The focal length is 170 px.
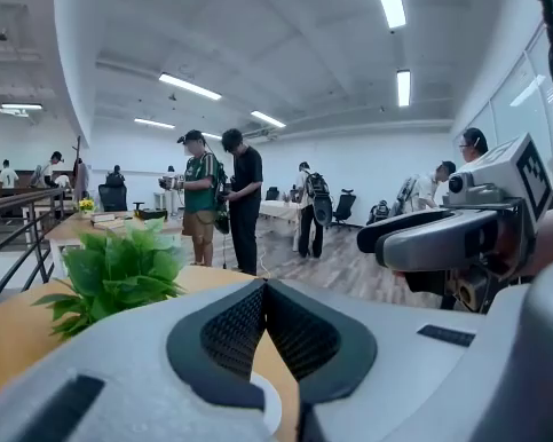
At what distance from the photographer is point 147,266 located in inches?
9.64

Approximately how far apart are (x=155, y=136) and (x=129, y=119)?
1073 millimetres

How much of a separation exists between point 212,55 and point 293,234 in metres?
4.203

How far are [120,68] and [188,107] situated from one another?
2.424 m

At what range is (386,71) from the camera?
2544 mm

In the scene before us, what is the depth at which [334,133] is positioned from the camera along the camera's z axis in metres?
4.646

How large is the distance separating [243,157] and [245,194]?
39.4 centimetres

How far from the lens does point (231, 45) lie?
2063 mm

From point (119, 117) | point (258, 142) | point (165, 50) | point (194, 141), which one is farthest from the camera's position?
point (258, 142)

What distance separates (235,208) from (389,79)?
4.411 meters

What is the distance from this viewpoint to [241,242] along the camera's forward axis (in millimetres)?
1861

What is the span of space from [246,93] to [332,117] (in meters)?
2.524

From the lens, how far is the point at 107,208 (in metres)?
1.912

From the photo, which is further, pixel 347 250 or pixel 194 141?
pixel 347 250

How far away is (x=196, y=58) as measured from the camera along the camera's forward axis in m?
2.275

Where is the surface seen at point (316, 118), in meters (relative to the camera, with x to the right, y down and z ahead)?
(1.259, -3.045, 4.587)

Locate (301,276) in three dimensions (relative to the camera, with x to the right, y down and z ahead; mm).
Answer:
(330, 728, 2247)

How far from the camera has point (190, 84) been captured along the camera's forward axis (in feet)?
7.244

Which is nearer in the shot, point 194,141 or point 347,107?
point 194,141

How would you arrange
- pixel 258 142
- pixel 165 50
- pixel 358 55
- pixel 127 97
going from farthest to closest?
pixel 258 142 → pixel 127 97 → pixel 358 55 → pixel 165 50

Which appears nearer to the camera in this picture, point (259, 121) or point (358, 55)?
point (358, 55)

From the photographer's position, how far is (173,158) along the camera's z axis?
5.592 metres

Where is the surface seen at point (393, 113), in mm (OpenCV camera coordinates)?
(3003, -2560, 3401)
